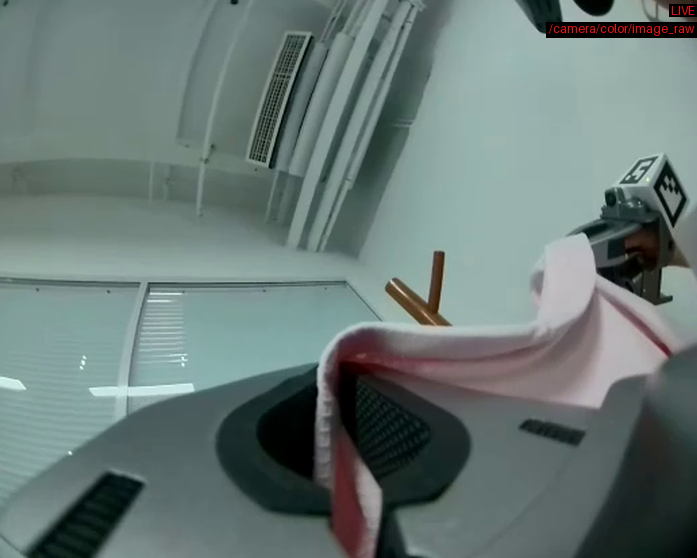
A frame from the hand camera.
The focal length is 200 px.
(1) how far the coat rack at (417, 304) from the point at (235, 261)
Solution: ~0.986 m
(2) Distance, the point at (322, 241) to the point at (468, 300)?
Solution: ~1.020 m
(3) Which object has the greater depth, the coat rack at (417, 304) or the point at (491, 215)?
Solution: The point at (491, 215)
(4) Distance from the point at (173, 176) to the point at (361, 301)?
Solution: ~1.669 m
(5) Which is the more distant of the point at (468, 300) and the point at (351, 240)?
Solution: The point at (351, 240)
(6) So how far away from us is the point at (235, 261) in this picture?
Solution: ~0.979 m
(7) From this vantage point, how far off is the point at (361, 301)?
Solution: ~1.187 m
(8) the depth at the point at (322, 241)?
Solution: ~1.462 m
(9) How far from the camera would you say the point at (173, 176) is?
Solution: ~1.128 m
